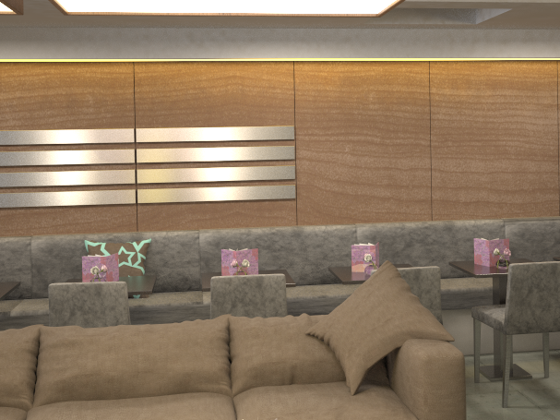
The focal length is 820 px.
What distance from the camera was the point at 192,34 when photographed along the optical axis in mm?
5301

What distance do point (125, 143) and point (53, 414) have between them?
2.56m

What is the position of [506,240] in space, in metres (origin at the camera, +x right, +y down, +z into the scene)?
(1.38, 0.19, 4.91)

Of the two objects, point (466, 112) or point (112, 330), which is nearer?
point (112, 330)

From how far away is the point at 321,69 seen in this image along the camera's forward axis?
5589mm

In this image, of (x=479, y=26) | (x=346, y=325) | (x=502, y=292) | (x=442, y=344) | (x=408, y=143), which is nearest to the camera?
(x=442, y=344)

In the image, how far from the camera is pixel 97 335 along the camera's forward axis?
349 centimetres

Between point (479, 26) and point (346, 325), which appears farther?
point (479, 26)

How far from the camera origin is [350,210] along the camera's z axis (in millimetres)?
5694

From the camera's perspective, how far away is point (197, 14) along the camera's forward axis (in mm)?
2930

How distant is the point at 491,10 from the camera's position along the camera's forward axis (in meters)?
4.96

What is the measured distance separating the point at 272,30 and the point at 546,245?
2.43 m

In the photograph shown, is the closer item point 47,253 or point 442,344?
point 442,344

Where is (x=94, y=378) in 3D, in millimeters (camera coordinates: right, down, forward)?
(-741, 674, 3399)

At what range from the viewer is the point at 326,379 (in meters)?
3.51

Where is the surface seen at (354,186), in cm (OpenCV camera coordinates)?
(52, -17, 568)

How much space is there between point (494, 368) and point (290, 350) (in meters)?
1.98

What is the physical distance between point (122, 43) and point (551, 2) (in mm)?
2671

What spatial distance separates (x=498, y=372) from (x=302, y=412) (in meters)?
2.13

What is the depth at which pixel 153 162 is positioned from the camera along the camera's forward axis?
553 centimetres

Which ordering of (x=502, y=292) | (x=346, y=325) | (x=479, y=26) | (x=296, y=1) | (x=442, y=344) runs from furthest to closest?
(x=479, y=26) → (x=502, y=292) → (x=346, y=325) → (x=442, y=344) → (x=296, y=1)

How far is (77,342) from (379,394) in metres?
1.25

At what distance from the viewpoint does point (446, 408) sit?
10.1ft
